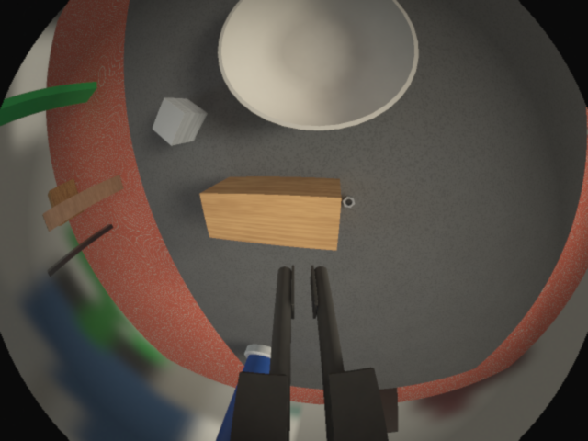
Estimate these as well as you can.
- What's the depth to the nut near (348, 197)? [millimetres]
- 163 mm
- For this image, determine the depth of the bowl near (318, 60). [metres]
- 0.117 m
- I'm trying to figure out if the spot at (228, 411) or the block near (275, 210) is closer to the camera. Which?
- the block near (275, 210)
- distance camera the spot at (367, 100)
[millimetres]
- 114 mm
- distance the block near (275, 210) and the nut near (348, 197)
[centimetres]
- 6.9 cm
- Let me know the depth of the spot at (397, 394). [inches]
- 58.5 in
